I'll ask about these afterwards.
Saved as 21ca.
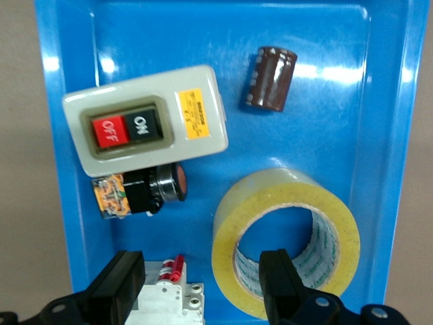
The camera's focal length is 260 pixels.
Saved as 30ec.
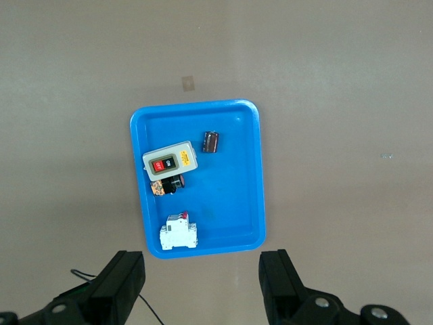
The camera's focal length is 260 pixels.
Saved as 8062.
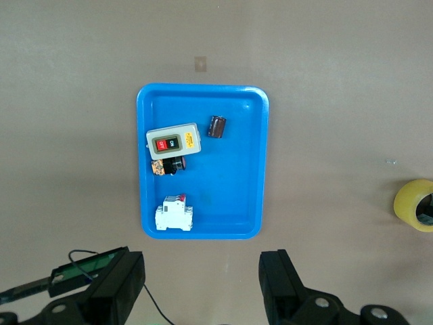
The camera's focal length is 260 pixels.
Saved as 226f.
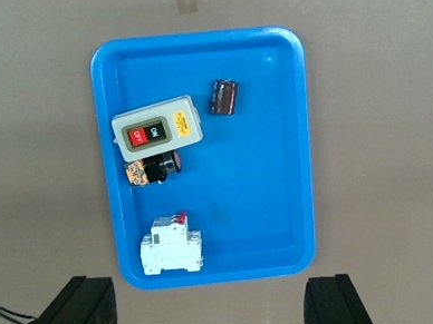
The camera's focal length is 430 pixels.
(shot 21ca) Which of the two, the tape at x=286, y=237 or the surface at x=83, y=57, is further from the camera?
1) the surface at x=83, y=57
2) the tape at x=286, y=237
2) the tape at x=286, y=237
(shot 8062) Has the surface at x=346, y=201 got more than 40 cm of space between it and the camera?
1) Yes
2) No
1) Yes
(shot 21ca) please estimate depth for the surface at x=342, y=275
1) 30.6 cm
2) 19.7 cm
2) 19.7 cm
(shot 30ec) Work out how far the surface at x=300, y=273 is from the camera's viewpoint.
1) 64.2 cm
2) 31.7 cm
1) 64.2 cm
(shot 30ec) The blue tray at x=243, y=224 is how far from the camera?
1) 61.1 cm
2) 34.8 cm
1) 61.1 cm
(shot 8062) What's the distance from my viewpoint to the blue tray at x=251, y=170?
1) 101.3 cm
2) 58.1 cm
2) 58.1 cm
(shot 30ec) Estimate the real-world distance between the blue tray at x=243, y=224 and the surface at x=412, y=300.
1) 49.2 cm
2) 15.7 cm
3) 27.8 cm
1) 49.2 cm
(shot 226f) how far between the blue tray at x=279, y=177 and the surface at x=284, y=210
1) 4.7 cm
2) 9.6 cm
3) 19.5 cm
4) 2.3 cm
1) 4.7 cm
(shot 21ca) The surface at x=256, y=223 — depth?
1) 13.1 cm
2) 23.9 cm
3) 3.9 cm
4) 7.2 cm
2) 23.9 cm
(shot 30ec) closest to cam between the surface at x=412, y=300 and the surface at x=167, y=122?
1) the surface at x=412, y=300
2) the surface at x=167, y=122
2) the surface at x=167, y=122
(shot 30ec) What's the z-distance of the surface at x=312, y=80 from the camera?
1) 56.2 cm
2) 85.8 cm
1) 56.2 cm
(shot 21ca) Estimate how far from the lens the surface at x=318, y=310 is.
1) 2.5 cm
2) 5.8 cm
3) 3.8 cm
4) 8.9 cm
4) 8.9 cm
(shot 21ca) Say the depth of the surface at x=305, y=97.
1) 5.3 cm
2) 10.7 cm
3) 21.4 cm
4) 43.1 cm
3) 21.4 cm
